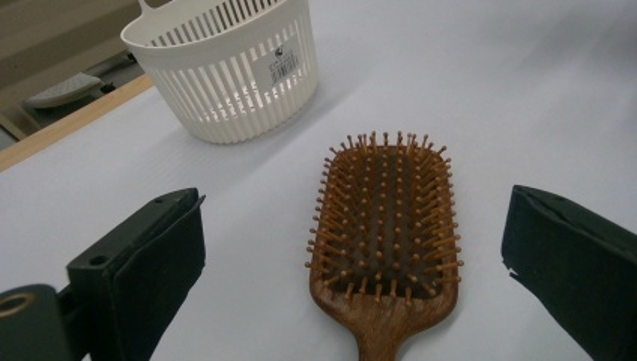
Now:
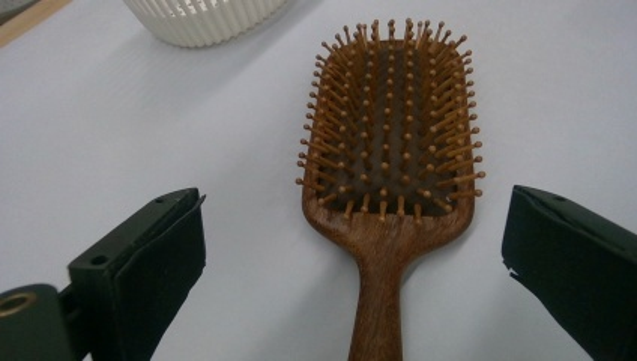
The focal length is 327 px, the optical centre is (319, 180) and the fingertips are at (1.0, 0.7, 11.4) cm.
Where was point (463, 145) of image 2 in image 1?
[446, 237]
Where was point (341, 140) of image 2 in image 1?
[344, 231]
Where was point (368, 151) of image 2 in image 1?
[366, 241]
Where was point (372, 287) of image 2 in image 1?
out of view
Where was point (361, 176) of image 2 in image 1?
[359, 262]
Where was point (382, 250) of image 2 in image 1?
[378, 328]
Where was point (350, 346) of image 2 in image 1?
out of view
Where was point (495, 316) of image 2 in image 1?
out of view
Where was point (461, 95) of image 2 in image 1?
[443, 195]
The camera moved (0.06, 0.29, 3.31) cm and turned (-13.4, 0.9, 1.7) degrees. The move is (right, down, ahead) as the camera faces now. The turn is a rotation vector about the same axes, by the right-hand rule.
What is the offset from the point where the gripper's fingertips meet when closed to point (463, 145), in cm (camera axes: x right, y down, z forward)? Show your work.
Match in image 1: (446, 237)
Lens distortion: small
With the camera's turn undone = (446, 237) rotated by (13.4, -0.9, -1.7) degrees = (439, 156)
Parallax in x = 439 - 463 = -24 px
Pixels from centre = 439 - 319 = 120 px
Depth = (focal length · move right - pixels from centre · move ahead) / parallax = (327 · 0.06 - 120 · 3.31) / (-24) = (19.62 - 397.2) / (-24) = -377.58 / (-24) = 15.7 cm
Right of the camera = (x - centre x) · depth / focal length = (463 - 319) · 15.7 / 327 = 6.9 cm
Down from the camera = (y - centre y) · depth / focal length = (145 - 180) · 15.7 / 327 = -1.7 cm
Offset = (right, down, depth) - fingertips = (6.9, -1.7, 15.7) - (1.0, 0.7, 11.4) = (5.9, -2.4, 4.3) cm
Would the fingertips close on that exact spot? no
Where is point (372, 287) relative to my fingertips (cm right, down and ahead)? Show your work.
Match in image 1: out of view, so can't triangulate
Depth ≈ 13.7 cm
Right of the camera = (x - centre x) · depth / focal length = (372 - 319) · 13.7 / 327 = 2.2 cm
Down from the camera = (y - centre y) · depth / focal length = (287 - 180) · 13.7 / 327 = 4.5 cm
Offset = (right, down, depth) - fingertips = (2.2, 4.5, 13.7) - (1.0, 0.7, 11.4) = (1.2, 3.8, 2.3) cm
Would the fingertips close on that exact spot? no
